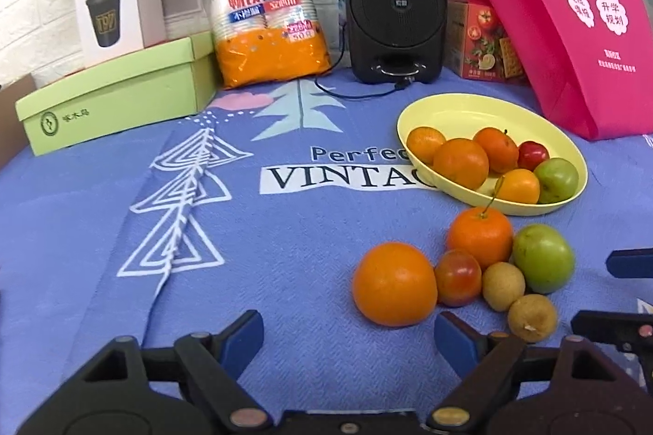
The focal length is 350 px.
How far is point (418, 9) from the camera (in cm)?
35.1
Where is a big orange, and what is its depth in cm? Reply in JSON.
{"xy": [393, 287], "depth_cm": 15.7}
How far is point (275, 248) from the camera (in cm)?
21.0
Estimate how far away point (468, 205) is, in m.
0.247
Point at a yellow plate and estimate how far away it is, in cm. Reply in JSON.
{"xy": [457, 116], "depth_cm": 34.3}
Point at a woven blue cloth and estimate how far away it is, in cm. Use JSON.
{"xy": [269, 193], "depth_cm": 24.8}
